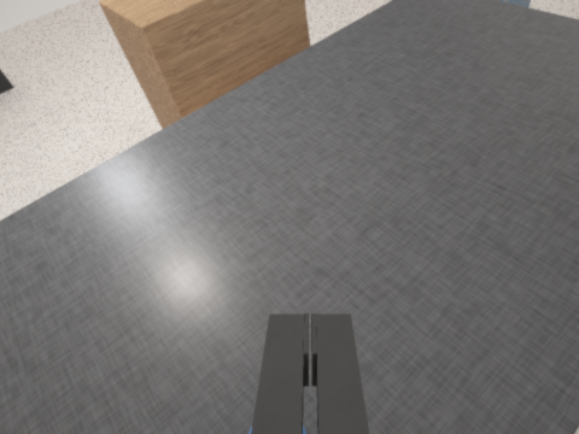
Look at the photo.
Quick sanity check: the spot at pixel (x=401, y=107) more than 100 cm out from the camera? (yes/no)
no
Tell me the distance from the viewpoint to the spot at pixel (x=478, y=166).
about 59.2 cm
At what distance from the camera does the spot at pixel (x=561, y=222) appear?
about 50.6 cm
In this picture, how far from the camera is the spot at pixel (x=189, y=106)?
about 174.8 cm
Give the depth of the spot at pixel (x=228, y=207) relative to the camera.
about 62.3 cm
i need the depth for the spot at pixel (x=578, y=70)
about 70.4 cm
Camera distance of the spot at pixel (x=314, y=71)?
about 84.2 cm
